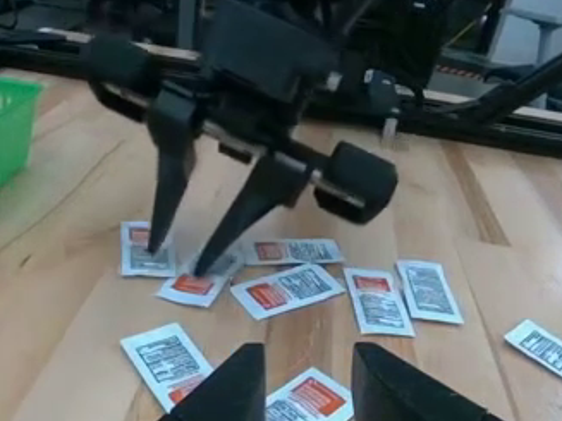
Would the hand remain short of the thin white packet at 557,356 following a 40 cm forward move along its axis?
nope
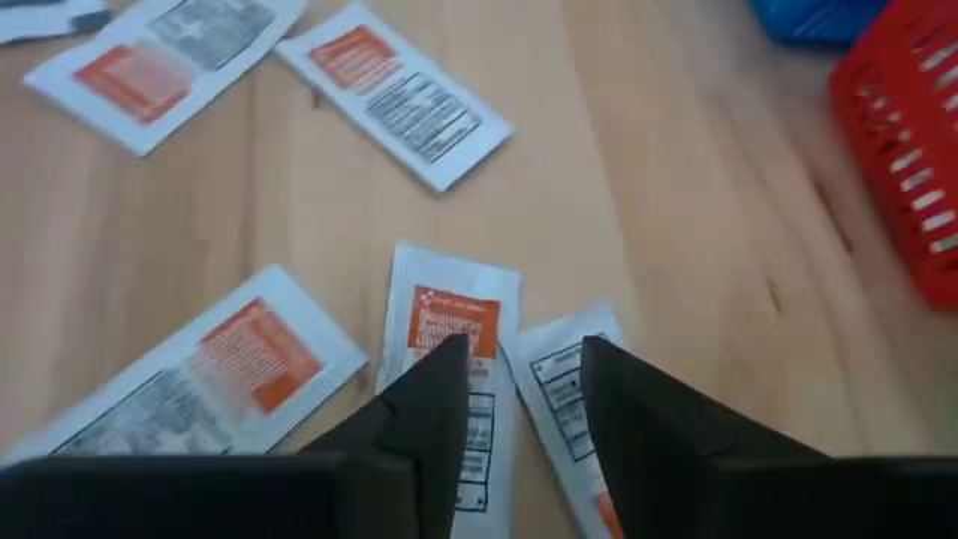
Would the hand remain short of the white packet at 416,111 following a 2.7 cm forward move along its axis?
yep
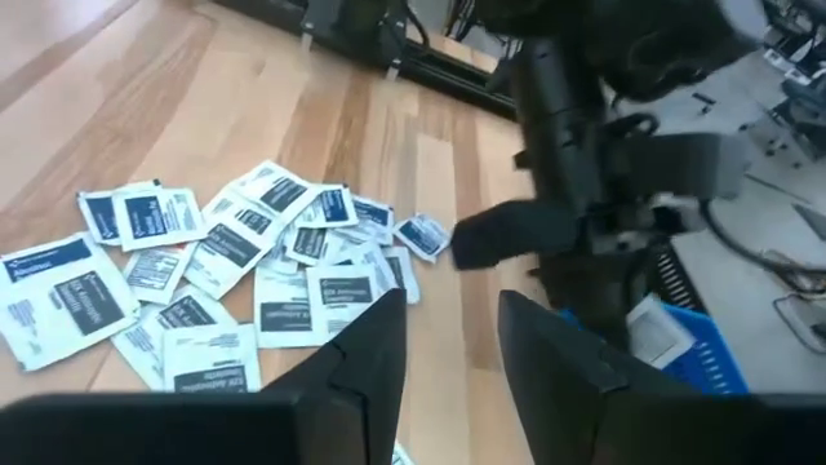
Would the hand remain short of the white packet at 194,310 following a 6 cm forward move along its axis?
yep
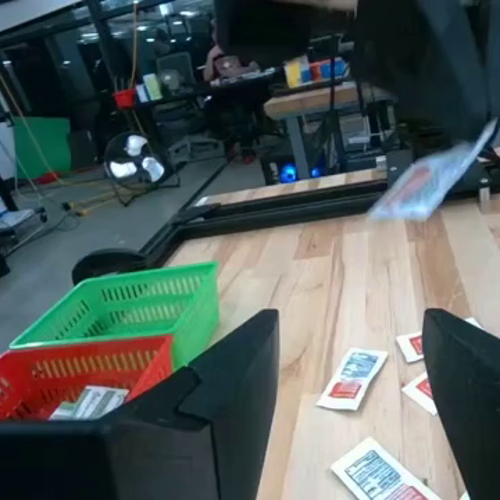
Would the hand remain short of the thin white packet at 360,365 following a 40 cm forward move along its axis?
nope
